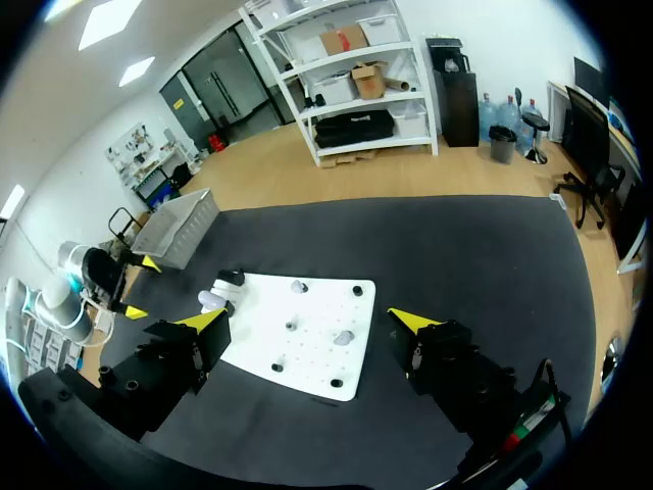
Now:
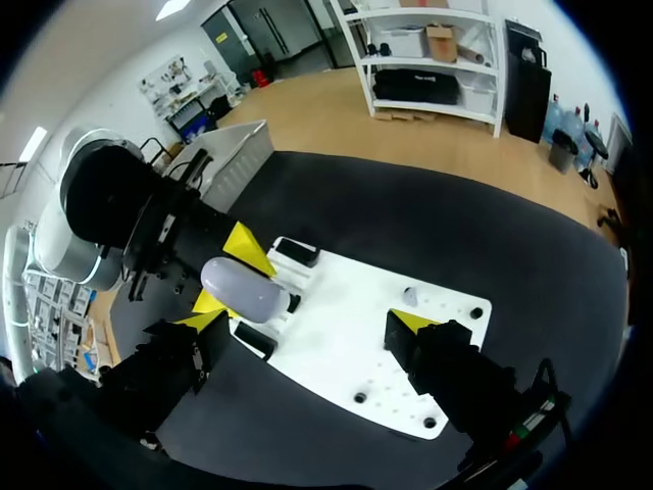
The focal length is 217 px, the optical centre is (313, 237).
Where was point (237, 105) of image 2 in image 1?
[197, 172]
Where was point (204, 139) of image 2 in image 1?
[167, 206]
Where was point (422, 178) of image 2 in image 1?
[320, 208]
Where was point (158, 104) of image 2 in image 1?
[124, 173]
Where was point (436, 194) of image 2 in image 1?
[328, 217]
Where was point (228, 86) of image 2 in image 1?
[187, 153]
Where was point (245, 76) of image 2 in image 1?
[202, 142]
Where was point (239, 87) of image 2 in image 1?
[197, 153]
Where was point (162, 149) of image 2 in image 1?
[132, 219]
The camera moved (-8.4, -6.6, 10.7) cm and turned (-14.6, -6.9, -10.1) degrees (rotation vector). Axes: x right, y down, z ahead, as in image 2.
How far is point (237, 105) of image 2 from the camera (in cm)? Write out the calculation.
In image 1: (197, 172)
Lens distortion: too large to triangulate
Depth: about 370.3 cm
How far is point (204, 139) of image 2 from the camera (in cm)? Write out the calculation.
In image 1: (167, 206)
Lens distortion: too large to triangulate
Depth: about 58.0 cm
